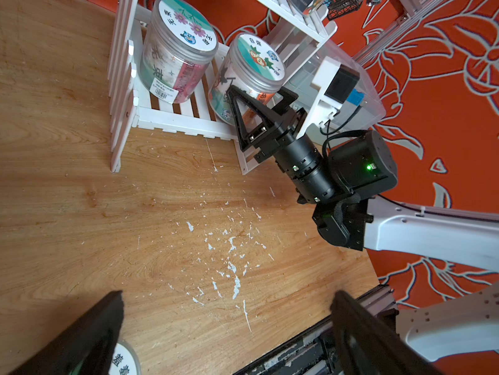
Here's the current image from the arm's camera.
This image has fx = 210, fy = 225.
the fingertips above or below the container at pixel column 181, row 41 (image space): Below.
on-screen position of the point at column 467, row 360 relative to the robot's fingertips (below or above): Below.
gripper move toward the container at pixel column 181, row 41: Left by 4.9cm; up by 11.3cm; forward by 21.7cm.
